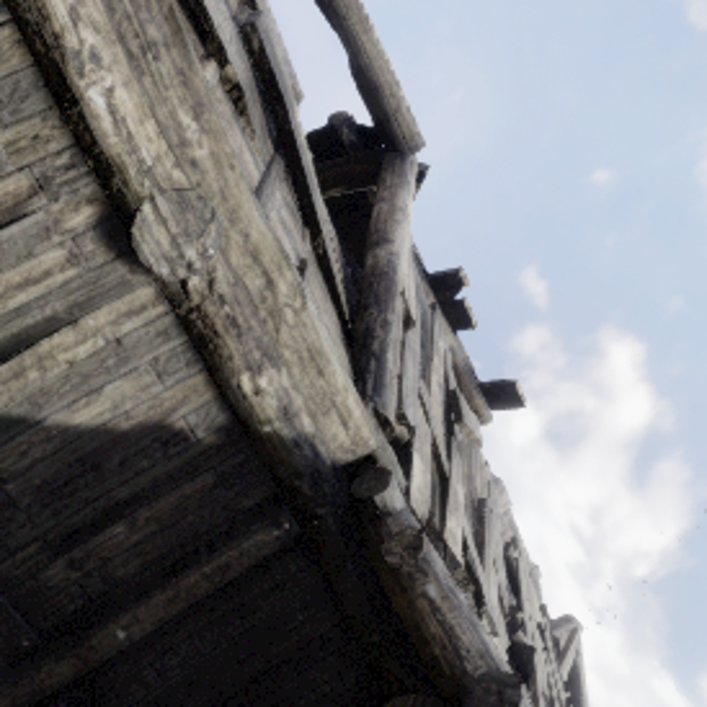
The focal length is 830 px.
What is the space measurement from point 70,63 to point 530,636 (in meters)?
9.17

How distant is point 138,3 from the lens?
4613 millimetres

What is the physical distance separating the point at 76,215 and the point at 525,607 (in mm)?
8564

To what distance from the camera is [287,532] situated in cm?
604

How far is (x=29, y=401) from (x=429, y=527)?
325 centimetres

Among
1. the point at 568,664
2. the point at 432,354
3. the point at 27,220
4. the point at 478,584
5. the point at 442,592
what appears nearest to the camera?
the point at 27,220

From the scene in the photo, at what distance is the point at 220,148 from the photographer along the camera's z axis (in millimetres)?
5105

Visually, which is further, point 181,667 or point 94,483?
point 181,667

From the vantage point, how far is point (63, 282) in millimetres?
4836

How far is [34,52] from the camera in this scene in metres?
4.41

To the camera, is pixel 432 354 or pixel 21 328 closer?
pixel 21 328

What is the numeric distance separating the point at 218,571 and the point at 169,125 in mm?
3096

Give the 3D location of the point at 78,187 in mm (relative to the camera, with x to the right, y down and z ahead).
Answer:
(-1627, -972, 4743)

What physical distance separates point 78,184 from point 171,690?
3.88m

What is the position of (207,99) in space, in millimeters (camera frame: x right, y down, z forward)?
(-894, -1495, 4975)

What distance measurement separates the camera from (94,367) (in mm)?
5090

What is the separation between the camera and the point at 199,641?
6.12 m

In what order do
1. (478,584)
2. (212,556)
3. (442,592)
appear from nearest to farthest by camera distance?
1. (442,592)
2. (212,556)
3. (478,584)

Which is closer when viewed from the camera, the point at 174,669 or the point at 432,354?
the point at 174,669

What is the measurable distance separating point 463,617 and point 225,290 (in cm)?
247

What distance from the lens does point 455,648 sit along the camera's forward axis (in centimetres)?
470

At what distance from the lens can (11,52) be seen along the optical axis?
436 cm

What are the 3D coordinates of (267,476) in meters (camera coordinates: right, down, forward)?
(-0.65, 0.91, 5.97)
